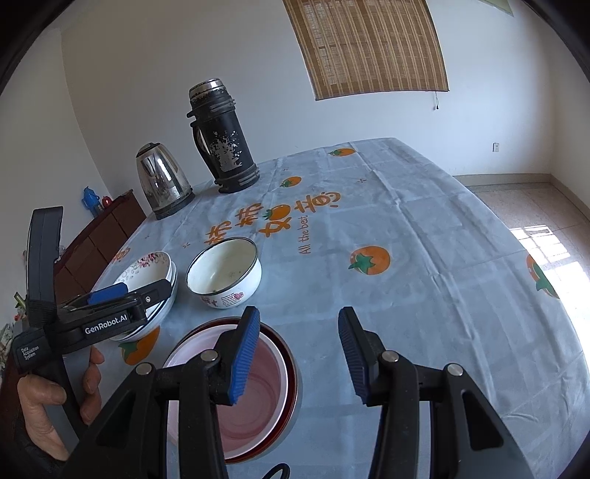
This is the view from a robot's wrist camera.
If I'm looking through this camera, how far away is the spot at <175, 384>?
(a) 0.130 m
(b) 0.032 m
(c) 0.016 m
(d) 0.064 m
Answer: d
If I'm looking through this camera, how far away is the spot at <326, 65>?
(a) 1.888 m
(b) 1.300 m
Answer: b
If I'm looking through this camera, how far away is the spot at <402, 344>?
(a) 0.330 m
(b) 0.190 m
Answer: b
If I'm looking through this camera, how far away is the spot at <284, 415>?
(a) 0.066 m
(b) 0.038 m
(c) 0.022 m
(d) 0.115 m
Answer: d
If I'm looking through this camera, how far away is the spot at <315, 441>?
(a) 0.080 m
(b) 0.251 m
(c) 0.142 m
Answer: c
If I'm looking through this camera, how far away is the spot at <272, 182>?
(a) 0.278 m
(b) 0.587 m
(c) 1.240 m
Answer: b
